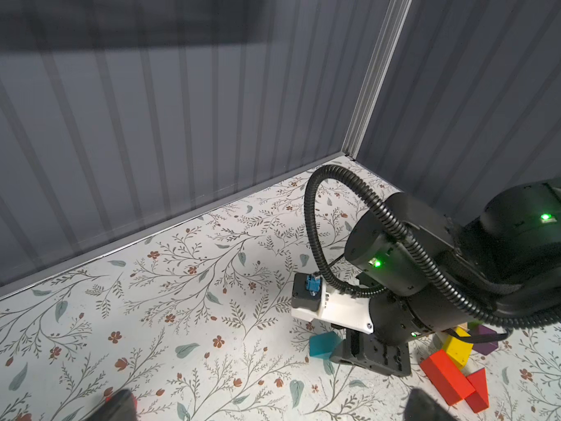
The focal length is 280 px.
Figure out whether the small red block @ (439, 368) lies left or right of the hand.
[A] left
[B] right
B
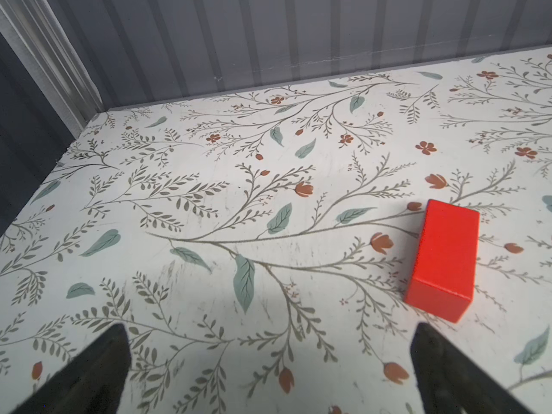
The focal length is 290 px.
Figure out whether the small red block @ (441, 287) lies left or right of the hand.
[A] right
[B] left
A
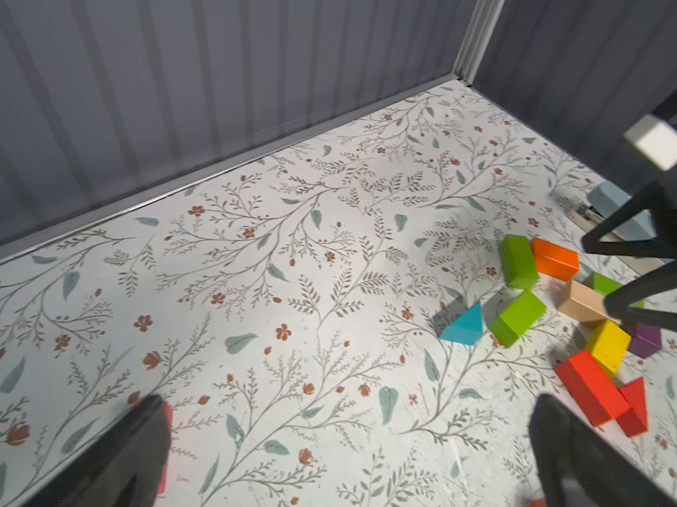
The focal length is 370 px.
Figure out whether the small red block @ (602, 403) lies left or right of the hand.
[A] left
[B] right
B
